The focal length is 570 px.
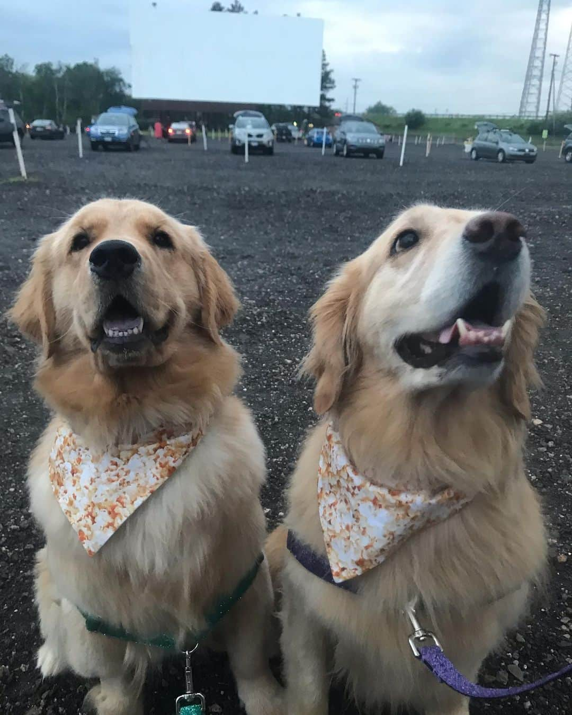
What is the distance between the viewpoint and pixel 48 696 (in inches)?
90.4

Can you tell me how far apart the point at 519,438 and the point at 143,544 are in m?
1.35

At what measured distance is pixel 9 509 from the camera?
316 cm

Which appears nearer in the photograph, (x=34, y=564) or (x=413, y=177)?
(x=34, y=564)

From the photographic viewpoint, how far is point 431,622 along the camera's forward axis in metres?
1.90

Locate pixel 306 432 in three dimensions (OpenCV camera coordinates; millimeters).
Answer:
(144, 528, 4008)

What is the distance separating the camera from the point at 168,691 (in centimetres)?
242

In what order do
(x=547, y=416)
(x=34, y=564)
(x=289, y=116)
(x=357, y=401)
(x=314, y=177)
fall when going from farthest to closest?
(x=289, y=116), (x=314, y=177), (x=547, y=416), (x=34, y=564), (x=357, y=401)

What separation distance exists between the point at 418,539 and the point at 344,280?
0.98 metres

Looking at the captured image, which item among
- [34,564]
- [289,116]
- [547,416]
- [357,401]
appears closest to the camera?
[357,401]

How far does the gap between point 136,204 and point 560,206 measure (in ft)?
38.9

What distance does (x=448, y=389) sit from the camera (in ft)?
6.01

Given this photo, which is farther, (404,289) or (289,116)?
(289,116)

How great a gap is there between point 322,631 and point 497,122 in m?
63.6

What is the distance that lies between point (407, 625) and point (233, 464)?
0.83 meters

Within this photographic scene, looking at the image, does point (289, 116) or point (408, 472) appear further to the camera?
point (289, 116)

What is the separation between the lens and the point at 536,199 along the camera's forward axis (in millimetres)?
13016

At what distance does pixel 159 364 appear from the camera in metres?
2.12

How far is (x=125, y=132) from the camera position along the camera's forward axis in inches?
950

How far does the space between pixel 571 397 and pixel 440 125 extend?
61995mm

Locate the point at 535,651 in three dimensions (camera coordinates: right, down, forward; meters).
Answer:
(1.09, 1.28, 2.48)

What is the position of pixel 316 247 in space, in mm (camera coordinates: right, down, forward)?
(465, -1658, 8547)

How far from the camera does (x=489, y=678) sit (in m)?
2.41
